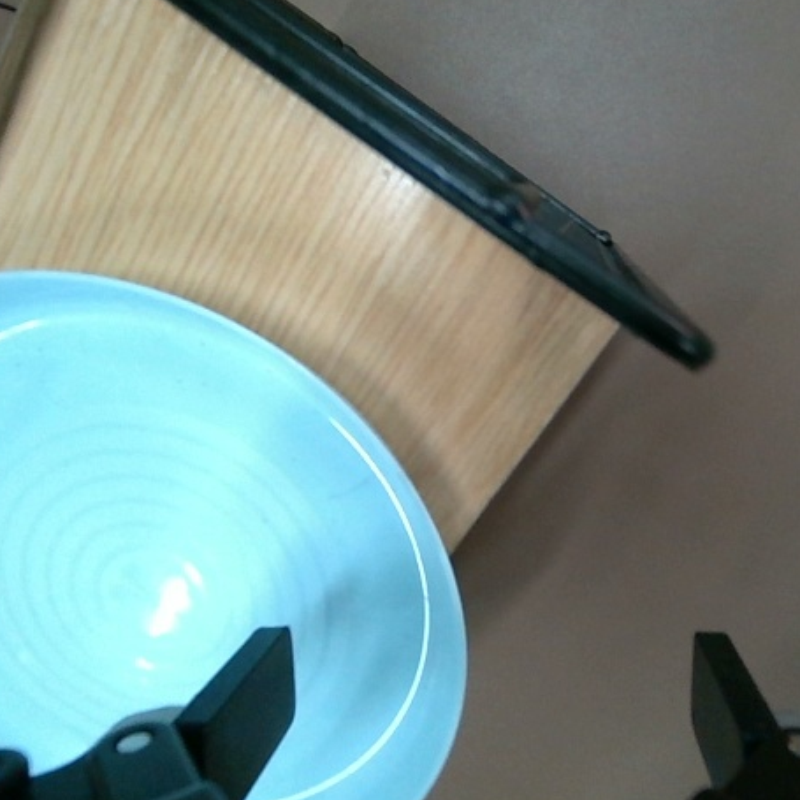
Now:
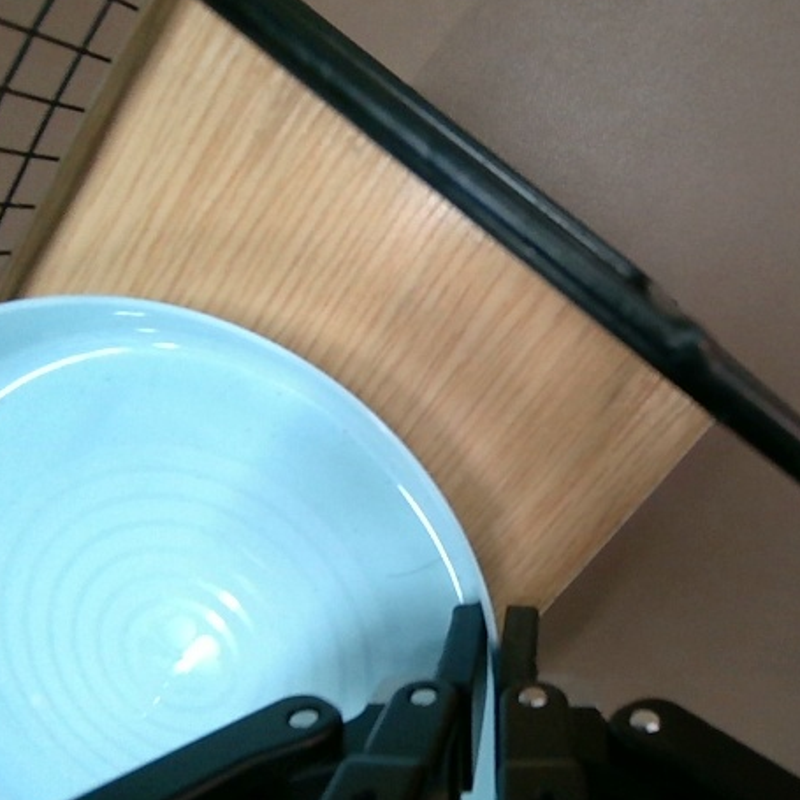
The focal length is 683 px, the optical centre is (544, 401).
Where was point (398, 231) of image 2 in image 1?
[313, 164]
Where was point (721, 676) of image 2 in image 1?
[676, 588]
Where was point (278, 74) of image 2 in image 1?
[182, 17]
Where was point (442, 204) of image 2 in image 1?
[351, 136]
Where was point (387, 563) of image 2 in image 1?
[332, 479]
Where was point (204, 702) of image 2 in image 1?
[175, 622]
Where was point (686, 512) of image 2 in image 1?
[632, 436]
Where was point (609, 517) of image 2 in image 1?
[531, 421]
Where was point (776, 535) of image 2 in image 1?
[718, 452]
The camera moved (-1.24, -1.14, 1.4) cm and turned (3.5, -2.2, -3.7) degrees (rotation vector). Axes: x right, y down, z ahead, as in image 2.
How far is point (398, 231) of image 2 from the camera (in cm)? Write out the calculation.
Match in image 1: (313, 164)
Lens distortion: small
Without the rotation = (313, 164) rotated by (-3.5, 2.2, 3.7) degrees = (360, 199)
Disparity in x = 360 - 398 = -38 px
Pixels from centre = 360 - 544 = -184 px
Depth = (focal length * move right - pixels from centre * move ahead) / disparity = (683 * (-1.24) - (-184) * 1.4) / (-38) = (-846.92 - (-257.6)) / (-38) = -589.32 / (-38) = 15.5 cm
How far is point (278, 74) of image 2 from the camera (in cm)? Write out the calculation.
Match in image 1: (182, 17)
Lens distortion: small
Without the rotation = (182, 17) rotated by (-3.5, 2.2, 3.7) degrees = (249, 56)
Disparity in x = 249 - 278 = -29 px
Pixels from centre = 249 - 544 = -295 px
Depth = (focal length * move right - pixels from centre * move ahead) / disparity = (683 * (-1.24) - (-295) * 1.4) / (-29) = (-846.92 - (-413)) / (-29) = -433.92 / (-29) = 15.0 cm
